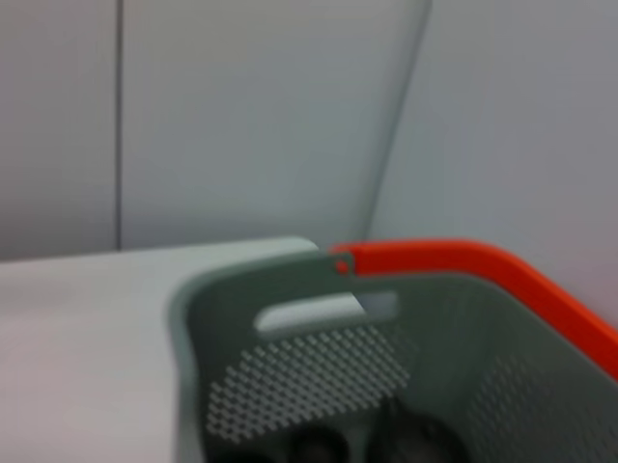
| point x=561, y=229 z distance from camera | 50.7 cm |
| range offset point x=65, y=347 behind point x=546, y=299 | 11.4 cm |
| lens-to-point x=468, y=374 distance | 46.7 cm |
| point x=231, y=177 or point x=536, y=137 farther away | point x=231, y=177 |
| camera range to point x=443, y=98 | 65.1 cm |
